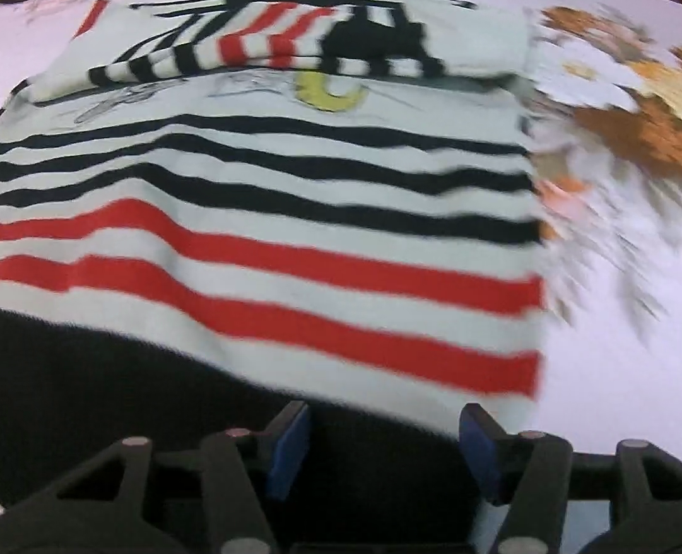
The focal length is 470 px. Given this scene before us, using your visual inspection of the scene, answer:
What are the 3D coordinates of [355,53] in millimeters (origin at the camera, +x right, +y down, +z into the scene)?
(8, -168, 325)

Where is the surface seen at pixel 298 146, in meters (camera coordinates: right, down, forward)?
(-0.025, -0.074, 0.260)

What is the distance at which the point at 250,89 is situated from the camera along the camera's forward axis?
12.13 inches

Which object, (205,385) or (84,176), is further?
(84,176)

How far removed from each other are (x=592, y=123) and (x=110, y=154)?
32.4 cm

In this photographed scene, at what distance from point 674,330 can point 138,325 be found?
0.772 ft

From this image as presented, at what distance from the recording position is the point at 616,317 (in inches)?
7.18

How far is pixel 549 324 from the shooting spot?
181 millimetres

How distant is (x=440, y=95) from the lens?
0.291 m

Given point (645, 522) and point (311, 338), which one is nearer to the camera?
point (645, 522)

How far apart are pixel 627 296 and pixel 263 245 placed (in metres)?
0.170

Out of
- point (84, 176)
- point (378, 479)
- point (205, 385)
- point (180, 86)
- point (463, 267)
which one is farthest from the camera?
point (180, 86)

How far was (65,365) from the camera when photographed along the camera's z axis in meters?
0.170

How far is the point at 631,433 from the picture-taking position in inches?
5.82

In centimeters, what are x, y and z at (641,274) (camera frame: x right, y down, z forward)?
(14.8, -0.3, 19.8)

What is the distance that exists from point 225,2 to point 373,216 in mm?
395

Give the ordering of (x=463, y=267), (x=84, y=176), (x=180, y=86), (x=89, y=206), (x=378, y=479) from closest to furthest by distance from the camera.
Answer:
(x=378, y=479)
(x=463, y=267)
(x=89, y=206)
(x=84, y=176)
(x=180, y=86)

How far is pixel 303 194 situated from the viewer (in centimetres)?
23.2

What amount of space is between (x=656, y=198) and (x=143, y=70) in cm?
38.2

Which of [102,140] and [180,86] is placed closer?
[102,140]

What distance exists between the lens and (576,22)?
42.2 centimetres

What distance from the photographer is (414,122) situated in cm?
27.1

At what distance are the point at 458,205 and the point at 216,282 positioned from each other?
0.391 feet
